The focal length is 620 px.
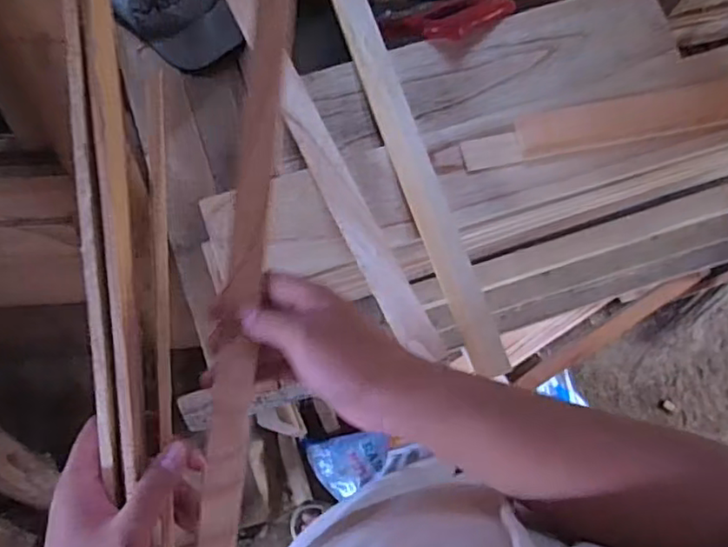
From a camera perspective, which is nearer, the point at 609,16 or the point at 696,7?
the point at 609,16

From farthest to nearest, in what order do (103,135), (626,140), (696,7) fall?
(696,7) → (626,140) → (103,135)

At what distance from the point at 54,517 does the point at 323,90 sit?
49.3 centimetres

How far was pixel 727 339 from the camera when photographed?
5.000 feet

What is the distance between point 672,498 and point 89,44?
0.45 metres

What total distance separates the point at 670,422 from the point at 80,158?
146.6 cm

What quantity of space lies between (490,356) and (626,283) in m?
0.46

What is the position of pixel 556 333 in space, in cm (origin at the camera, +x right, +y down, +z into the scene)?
(44.2, 14.1, 145.1)

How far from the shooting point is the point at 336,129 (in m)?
0.70

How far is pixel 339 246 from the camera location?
0.64 meters

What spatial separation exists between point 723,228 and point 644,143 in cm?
31.4

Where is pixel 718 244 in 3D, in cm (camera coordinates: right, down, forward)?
(53.1, -4.1, 95.6)

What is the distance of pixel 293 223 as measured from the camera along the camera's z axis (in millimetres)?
651

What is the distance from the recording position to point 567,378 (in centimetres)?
144.3

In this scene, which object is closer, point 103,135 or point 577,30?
point 103,135

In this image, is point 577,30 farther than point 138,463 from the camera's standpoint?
Yes

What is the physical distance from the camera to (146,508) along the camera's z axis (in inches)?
15.45

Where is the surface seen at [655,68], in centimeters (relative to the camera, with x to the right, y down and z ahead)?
(32.3, -22.7, 71.5)

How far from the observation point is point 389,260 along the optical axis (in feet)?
2.02

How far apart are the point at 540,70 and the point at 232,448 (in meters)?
0.55

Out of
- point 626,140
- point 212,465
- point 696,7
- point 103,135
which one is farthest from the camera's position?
point 696,7

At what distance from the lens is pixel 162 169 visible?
1.432 ft

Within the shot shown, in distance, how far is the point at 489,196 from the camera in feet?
2.23
